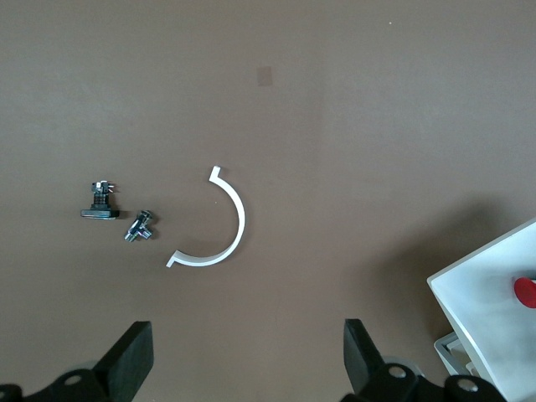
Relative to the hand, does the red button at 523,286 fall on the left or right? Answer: I'd say right.
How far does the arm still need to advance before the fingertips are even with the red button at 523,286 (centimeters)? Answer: 23.5 cm or so.
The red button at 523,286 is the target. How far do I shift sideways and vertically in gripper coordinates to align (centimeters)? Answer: Move 32.7 cm to the right and 6.2 cm down.
